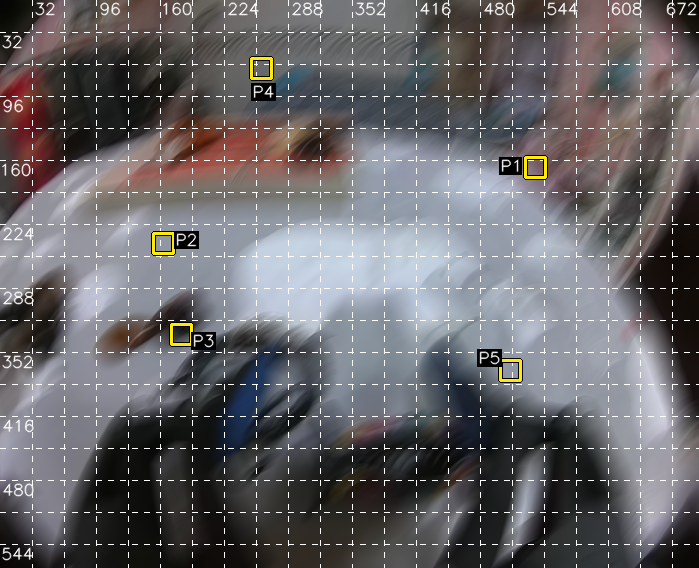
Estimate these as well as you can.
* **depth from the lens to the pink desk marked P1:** 1.274 m.
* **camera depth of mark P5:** 0.140 m.
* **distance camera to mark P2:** 0.193 m.
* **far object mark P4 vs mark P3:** Mark P4.
